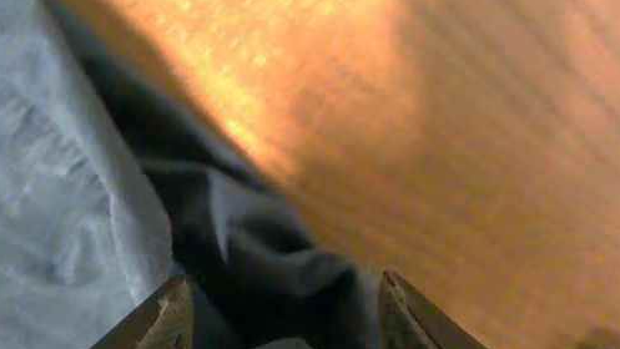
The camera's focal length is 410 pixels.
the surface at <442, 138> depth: 6.2 inches
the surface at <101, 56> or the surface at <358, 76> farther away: the surface at <358, 76>
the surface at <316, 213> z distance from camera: 5.8 inches
